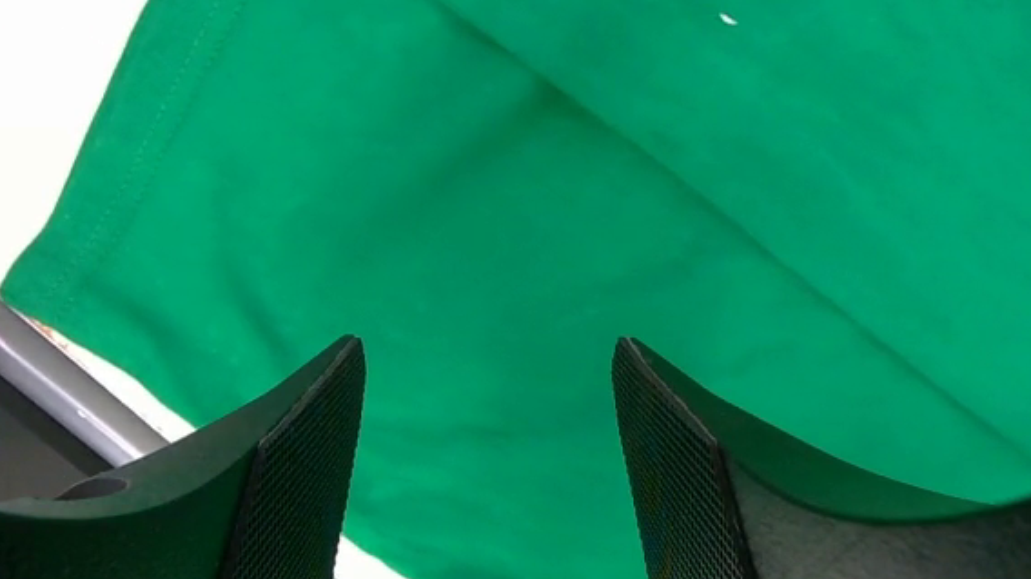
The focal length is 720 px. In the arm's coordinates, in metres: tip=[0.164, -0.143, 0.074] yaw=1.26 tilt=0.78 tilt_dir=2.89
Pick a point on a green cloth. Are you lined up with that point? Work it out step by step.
Green cloth: pixel (492, 107)
Spot straight below the gripper: (498, 314)
Gap right in the picture: about -0.002 m
Gap up in the picture: about 0.060 m
Picture right, in the arm's axes = (cos(yaw), sin(yaw)) = (cos(1.26), sin(1.26)) = (0.306, 0.952)
Picture up, in the arm's axes = (-sin(yaw), cos(yaw)) = (-0.952, 0.306)
Move = gap right * picture right + gap up * picture up = -0.002 * (0.306, 0.952) + 0.060 * (-0.952, 0.306) = (-0.058, 0.016) m
New position = tip + move = (0.164, -0.143) + (-0.058, 0.016) = (0.106, -0.127) m
Length of the move = sqrt((-0.058)^2 + 0.016^2) = 0.060 m
Lined up (within 0.02 m)? 0.060 >= 0.02, so no
